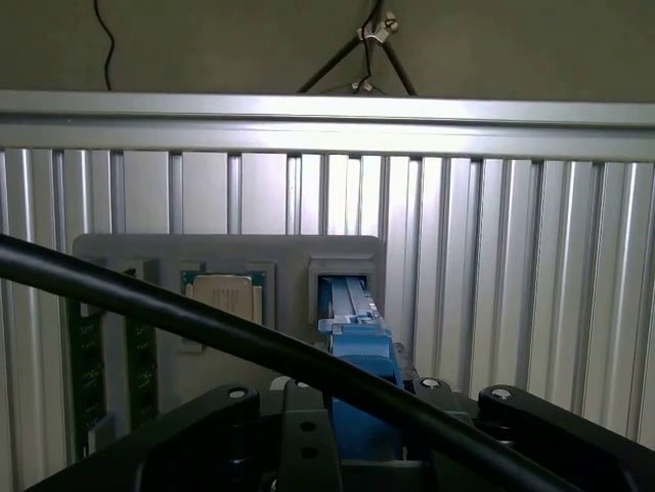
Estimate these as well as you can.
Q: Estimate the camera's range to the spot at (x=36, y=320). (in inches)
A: About 10.9 inches
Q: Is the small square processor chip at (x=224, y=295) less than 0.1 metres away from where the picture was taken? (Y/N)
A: N
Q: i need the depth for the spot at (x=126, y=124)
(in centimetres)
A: About 26.5 centimetres
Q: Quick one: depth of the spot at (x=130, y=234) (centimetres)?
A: About 26.4 centimetres
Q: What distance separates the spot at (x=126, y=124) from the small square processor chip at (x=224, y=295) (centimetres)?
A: About 13.2 centimetres
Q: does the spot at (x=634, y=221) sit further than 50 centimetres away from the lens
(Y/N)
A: N
